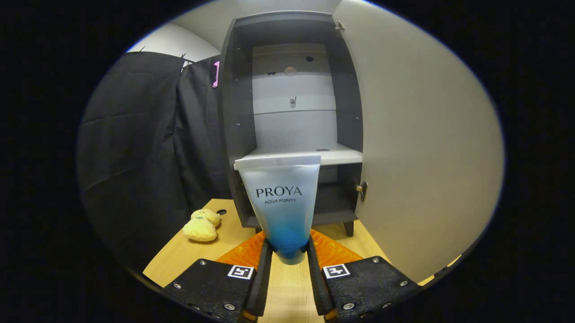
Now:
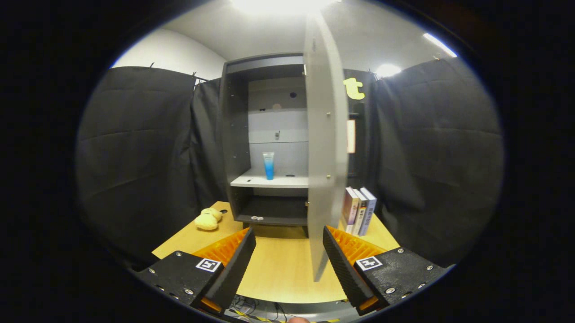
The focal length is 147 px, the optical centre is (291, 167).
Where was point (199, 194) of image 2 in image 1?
[188, 191]
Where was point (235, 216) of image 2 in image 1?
[243, 216]
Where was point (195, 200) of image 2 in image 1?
[184, 199]
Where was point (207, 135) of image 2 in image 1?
[195, 118]
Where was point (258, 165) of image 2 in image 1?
[268, 142]
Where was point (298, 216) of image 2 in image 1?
[333, 209]
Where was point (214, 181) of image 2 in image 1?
[206, 174]
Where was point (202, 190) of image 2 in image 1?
[191, 186]
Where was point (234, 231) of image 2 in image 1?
[244, 237]
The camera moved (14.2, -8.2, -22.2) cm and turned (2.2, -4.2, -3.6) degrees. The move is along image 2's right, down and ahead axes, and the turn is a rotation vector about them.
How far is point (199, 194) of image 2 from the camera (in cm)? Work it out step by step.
Same point in image 1: (188, 191)
Lens distortion: too large to triangulate
Depth by eye ~ 109.9 cm
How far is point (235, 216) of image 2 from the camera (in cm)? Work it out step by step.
Same point in image 1: (243, 216)
Lens distortion: too large to triangulate
Depth by eye ~ 62.7 cm
